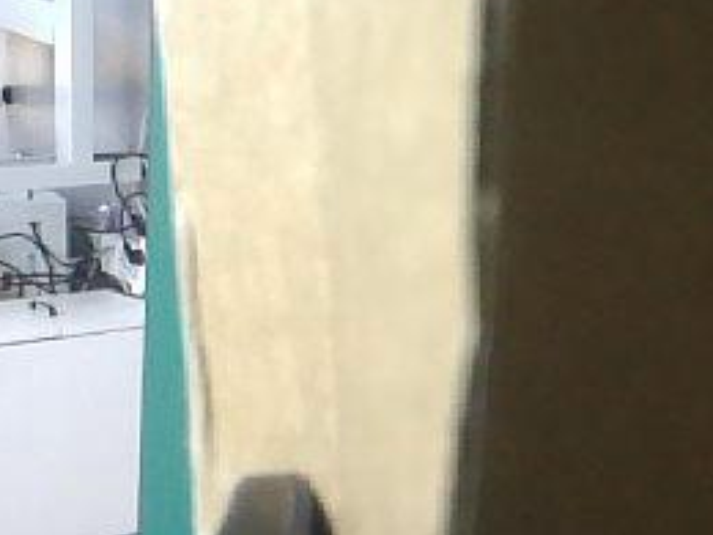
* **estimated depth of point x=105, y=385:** 2.4 m
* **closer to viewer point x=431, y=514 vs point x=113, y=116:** point x=431, y=514
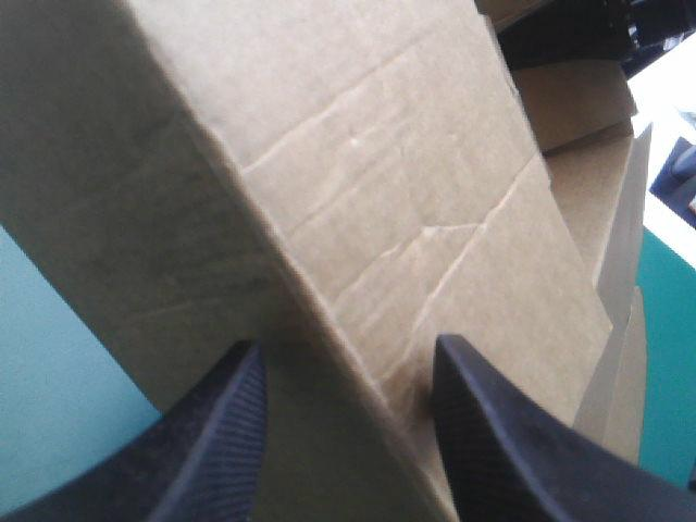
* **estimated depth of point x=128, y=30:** 0.1 m
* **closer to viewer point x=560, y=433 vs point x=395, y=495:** point x=560, y=433
